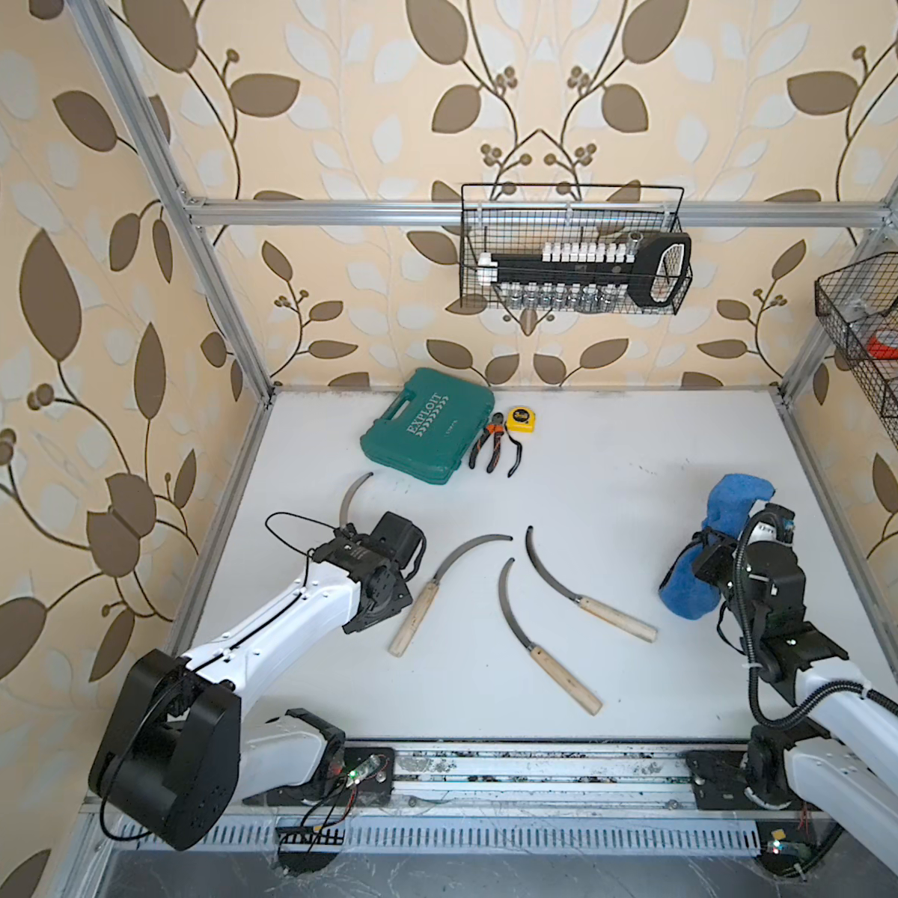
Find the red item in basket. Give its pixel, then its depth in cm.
(876, 349), 82.5 cm
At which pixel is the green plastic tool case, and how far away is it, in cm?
(433, 428), 109.3 cm
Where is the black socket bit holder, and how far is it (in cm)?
(651, 269), 85.0 cm
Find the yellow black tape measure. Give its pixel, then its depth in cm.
(521, 419), 115.5 cm
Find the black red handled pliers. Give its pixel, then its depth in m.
(496, 429), 1.144 m
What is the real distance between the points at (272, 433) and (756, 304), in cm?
102.8
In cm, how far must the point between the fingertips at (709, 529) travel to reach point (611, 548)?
17.3
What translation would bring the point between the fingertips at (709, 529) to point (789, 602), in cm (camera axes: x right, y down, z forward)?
0.4, 5.1, -22.3
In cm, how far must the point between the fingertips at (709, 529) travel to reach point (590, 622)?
24.0
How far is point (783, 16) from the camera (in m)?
0.739
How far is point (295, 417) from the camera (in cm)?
120.4
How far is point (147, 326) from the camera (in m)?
0.877
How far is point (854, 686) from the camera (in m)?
0.543
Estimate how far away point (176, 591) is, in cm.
97.9
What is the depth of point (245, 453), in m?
1.186
